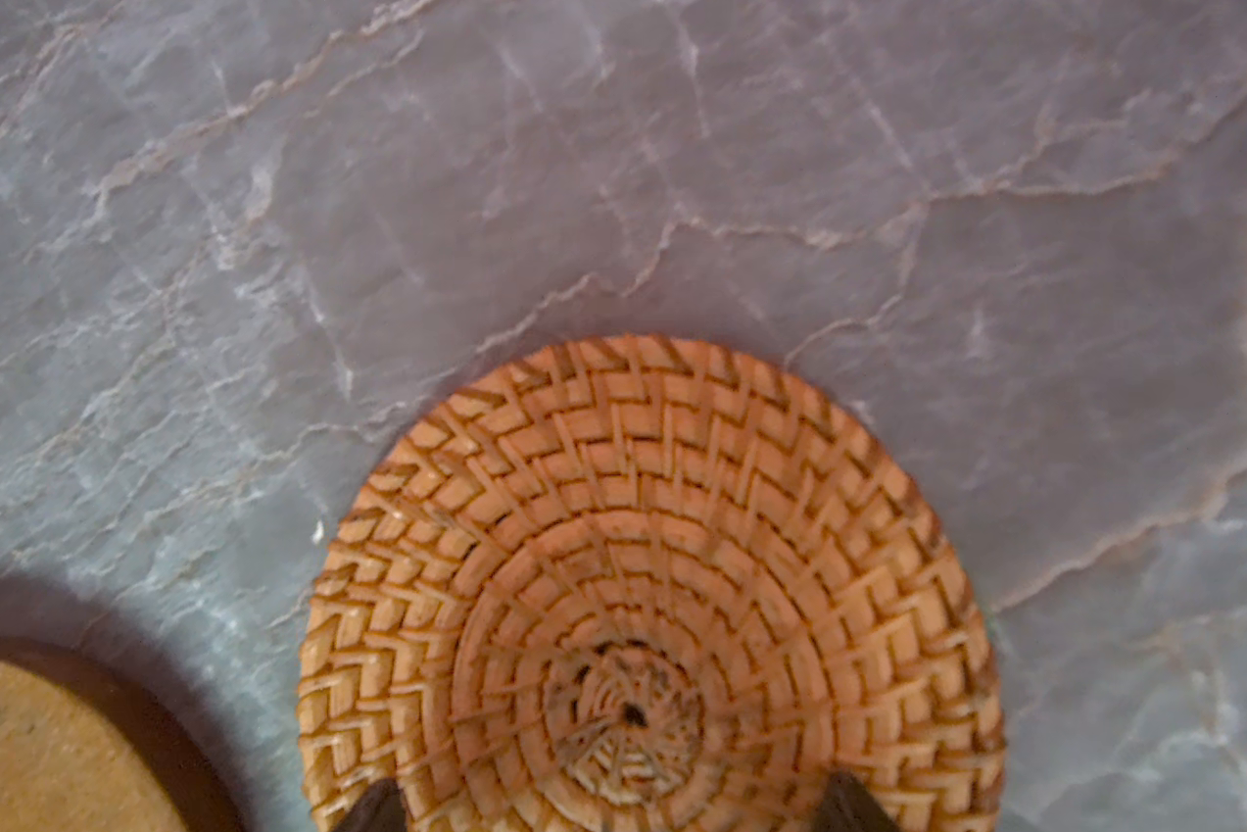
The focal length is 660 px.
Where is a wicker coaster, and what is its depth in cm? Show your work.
Pixel: (648, 537)
Endpoints: (299, 692), (998, 692)
Size in the image = 998 - 299 = 699 px
Real size: about 10.6 cm
Depth = focal length * real size / size in the image = 660 * 10.6 / 699 = 10.0 cm
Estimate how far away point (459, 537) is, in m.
0.10
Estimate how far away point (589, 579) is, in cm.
10.2
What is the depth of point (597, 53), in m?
0.11
